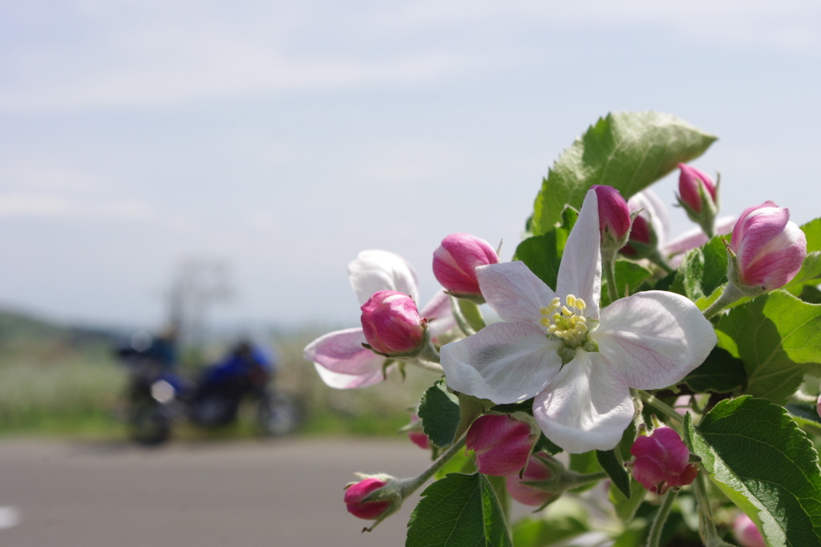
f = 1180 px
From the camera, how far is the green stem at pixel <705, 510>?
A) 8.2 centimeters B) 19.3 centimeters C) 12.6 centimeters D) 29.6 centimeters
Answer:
B)
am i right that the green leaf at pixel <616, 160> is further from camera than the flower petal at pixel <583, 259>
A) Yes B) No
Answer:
A)
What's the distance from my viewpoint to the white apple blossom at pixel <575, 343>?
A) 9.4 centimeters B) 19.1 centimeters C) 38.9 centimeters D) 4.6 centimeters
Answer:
B)
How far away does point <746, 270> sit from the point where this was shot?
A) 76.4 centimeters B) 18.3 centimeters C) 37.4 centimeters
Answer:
B)
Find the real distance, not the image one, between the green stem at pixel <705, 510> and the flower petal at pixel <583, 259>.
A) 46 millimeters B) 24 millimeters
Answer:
A)
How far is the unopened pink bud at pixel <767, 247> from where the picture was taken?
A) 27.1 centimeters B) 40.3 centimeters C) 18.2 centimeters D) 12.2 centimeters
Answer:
C)
